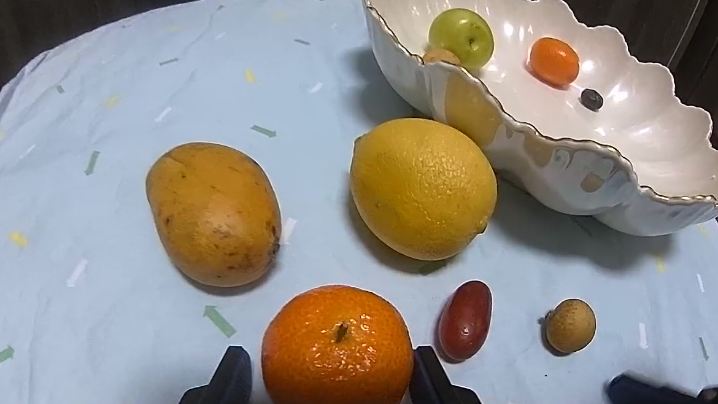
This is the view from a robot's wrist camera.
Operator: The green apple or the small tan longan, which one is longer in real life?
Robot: The green apple.
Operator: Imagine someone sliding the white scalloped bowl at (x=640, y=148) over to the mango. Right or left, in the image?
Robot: Left.
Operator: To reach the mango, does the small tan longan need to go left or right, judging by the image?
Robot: Left.
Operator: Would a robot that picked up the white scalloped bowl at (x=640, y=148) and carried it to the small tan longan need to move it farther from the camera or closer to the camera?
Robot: Closer.
